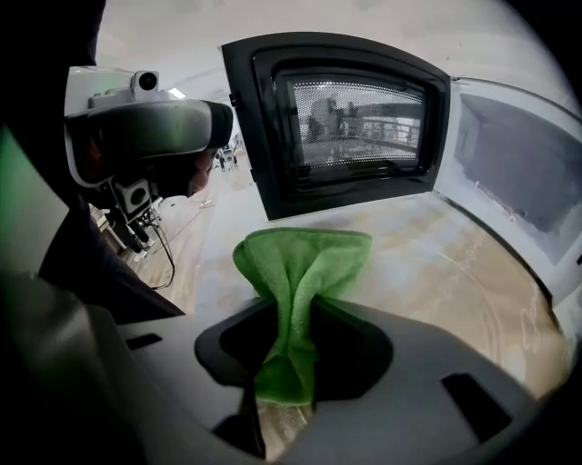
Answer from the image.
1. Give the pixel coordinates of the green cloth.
(305, 259)
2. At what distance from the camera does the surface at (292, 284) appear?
102 mm, roughly.
